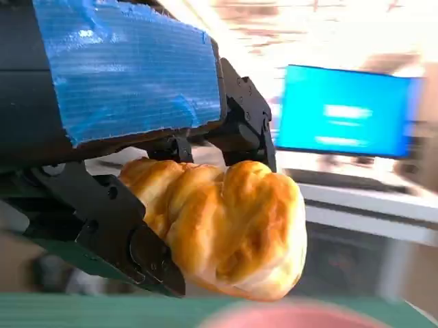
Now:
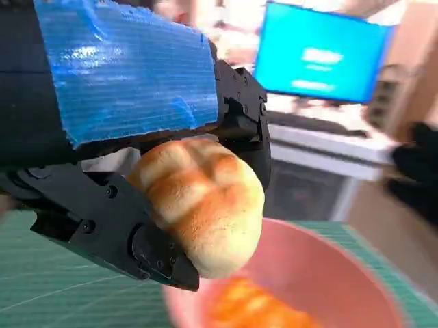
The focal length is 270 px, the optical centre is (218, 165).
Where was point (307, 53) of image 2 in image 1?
[330, 109]
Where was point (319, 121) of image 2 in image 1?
[352, 177]
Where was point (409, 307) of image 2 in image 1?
out of view
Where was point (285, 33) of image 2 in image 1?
[306, 92]
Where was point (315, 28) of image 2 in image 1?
[336, 86]
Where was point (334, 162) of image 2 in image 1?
[375, 222]
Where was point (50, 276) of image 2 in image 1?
out of view
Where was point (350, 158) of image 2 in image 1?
[393, 218]
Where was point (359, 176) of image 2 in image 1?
[408, 239]
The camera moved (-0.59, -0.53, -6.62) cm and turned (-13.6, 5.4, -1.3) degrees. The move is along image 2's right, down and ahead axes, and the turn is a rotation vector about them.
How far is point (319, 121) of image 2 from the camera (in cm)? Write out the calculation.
Match in image 1: (352, 177)
Lens distortion: small
With the camera's turn undone = (352, 177) rotated by (13.6, -5.4, 1.3) degrees = (324, 116)
Disparity in x = 324 - 319 = 5 px, too small to triangulate
Estimated depth ≈ 127.8 cm
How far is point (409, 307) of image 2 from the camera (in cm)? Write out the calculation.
Match in image 1: out of view, so can't triangulate
Estimated depth ≈ 37.1 cm
